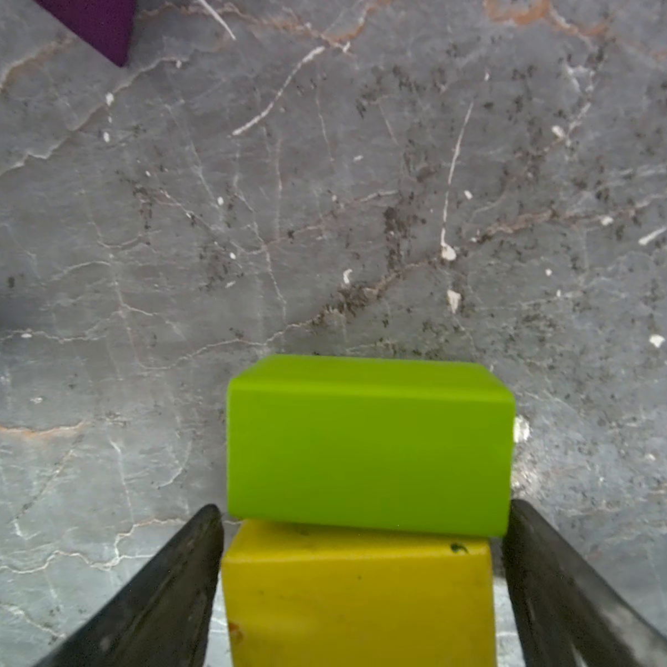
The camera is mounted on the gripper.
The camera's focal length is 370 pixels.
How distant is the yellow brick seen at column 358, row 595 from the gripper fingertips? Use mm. ~21 millimeters
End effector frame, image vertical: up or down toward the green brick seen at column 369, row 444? Up
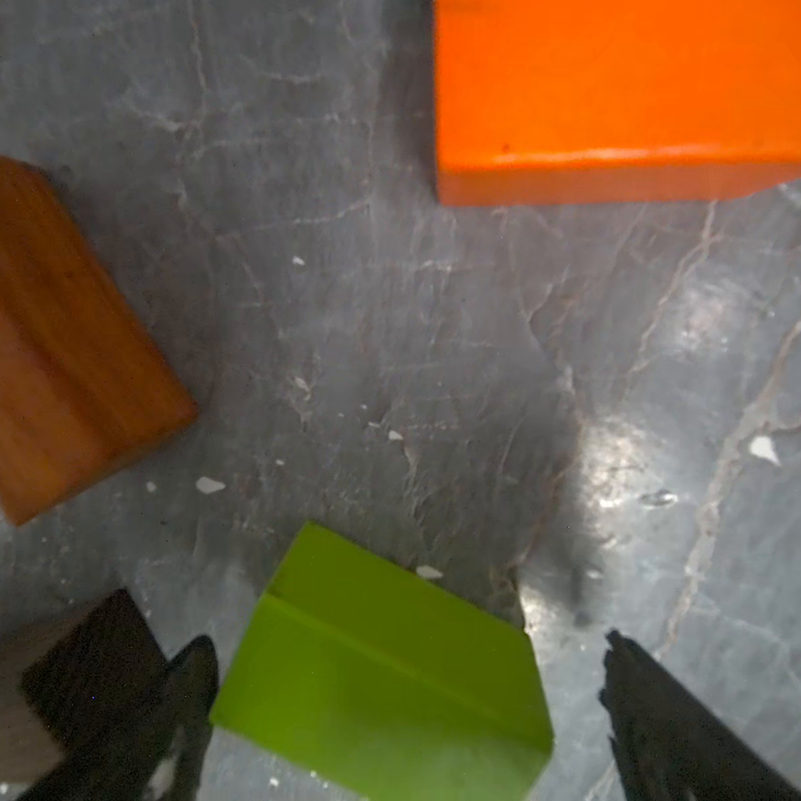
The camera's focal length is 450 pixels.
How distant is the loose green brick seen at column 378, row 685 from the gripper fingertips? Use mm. ~14 millimeters
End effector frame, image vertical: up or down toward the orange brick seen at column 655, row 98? Up
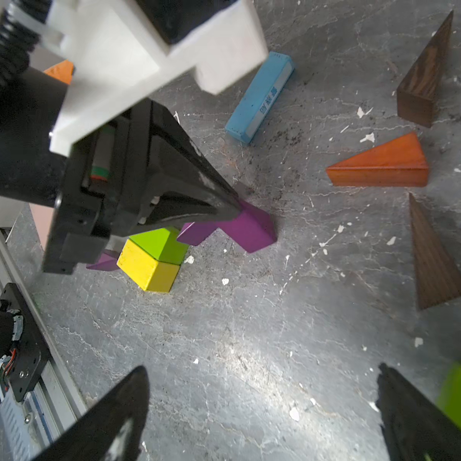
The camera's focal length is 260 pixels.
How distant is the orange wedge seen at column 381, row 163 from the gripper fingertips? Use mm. ~137 millimeters
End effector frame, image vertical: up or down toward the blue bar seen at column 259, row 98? Up
